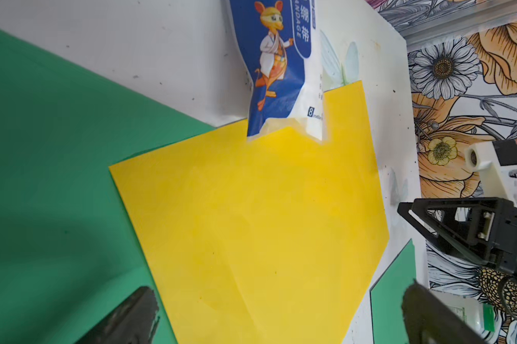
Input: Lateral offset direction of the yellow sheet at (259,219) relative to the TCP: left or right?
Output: I'd say left.
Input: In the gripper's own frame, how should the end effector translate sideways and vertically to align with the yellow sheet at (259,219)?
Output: The gripper should go 0.6in left and 0.8in down.
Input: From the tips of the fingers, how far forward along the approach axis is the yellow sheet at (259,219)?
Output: Around 2.7in to go.
